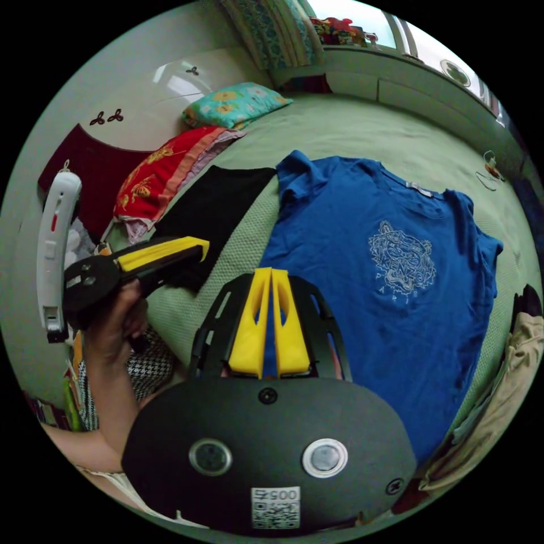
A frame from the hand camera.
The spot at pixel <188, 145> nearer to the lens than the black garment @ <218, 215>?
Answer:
No.
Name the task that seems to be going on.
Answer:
Handling or folding clothes on a bed
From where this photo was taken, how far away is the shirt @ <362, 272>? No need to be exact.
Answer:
0.23 meters.
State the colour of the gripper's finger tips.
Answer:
Yellow
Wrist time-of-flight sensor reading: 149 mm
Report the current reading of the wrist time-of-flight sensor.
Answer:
149 mm
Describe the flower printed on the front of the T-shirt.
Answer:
It's an animal face, not a flower
